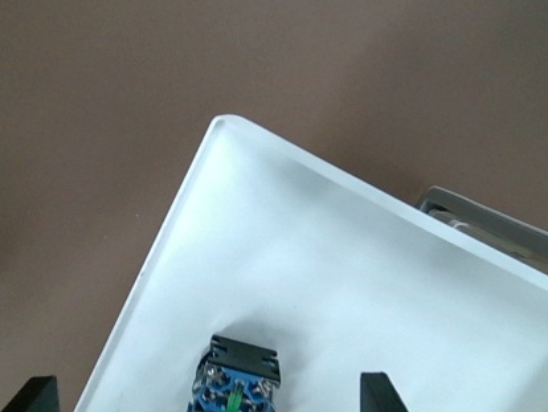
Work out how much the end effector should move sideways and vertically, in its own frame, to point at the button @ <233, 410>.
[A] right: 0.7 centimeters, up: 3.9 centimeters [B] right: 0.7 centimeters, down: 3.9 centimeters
[B]
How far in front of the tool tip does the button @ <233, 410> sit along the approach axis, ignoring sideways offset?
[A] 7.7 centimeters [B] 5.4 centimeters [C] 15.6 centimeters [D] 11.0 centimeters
[B]
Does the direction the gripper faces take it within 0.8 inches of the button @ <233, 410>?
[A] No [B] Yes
[A]
